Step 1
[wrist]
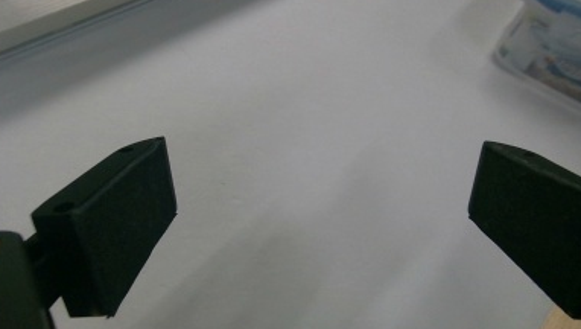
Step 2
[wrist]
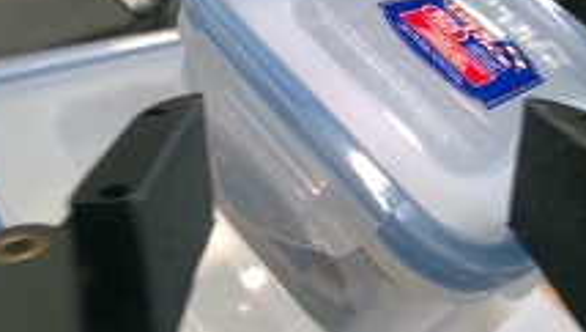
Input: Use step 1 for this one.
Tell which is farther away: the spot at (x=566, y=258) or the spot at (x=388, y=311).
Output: I think the spot at (x=388, y=311).
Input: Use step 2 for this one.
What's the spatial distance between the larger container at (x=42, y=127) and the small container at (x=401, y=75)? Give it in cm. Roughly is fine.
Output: Looks like 10 cm.
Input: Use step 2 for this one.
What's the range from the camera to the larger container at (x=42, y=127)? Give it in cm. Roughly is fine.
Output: Close to 16 cm.
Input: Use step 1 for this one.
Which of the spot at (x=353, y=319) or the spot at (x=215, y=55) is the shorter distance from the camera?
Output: The closer one is the spot at (x=353, y=319).
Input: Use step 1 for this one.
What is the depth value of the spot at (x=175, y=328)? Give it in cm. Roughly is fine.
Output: Depth: 12 cm.
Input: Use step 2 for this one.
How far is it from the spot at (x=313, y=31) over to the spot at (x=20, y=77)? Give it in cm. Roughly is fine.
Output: That's roughly 8 cm.
